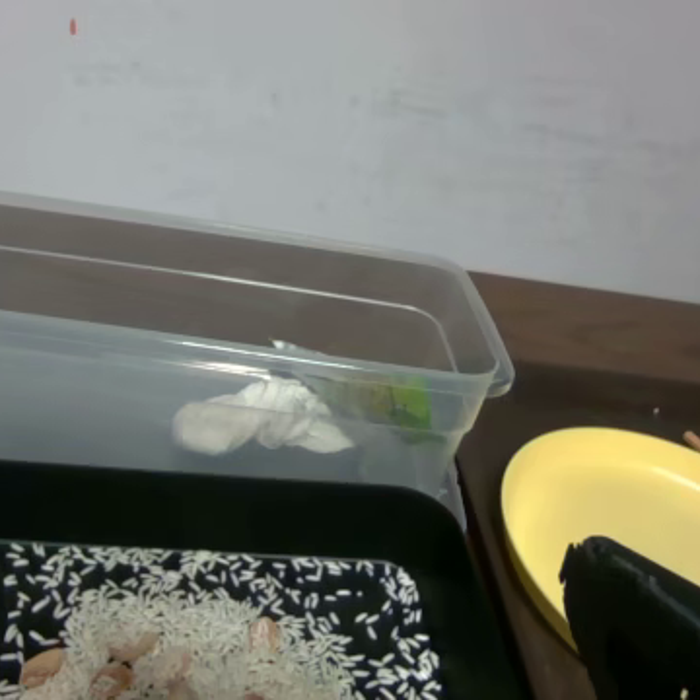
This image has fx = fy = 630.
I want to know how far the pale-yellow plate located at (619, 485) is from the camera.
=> 361 millimetres.
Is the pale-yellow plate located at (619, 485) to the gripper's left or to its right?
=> Right.
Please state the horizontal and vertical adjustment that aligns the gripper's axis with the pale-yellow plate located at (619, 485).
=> Right by 195 millimetres, then down by 156 millimetres.
